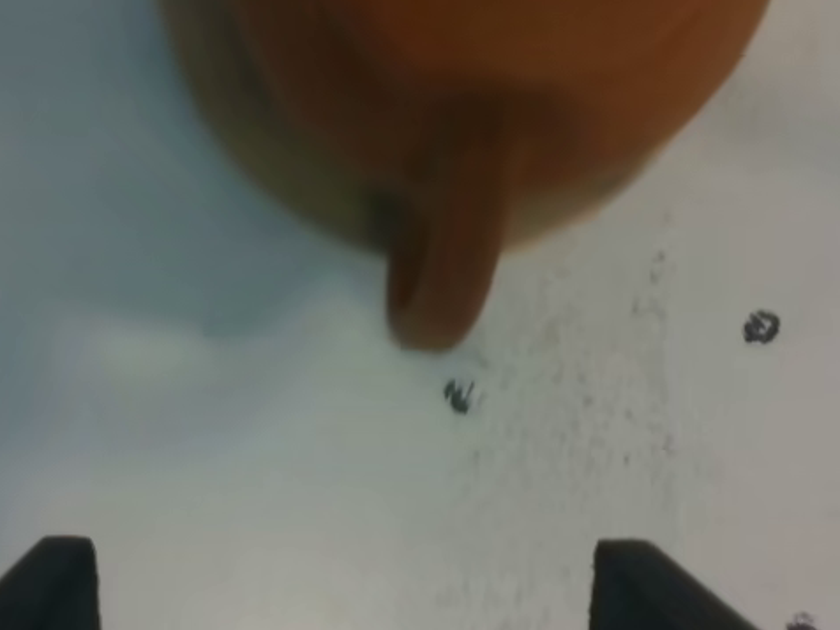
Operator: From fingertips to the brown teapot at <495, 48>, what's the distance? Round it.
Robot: 7 cm
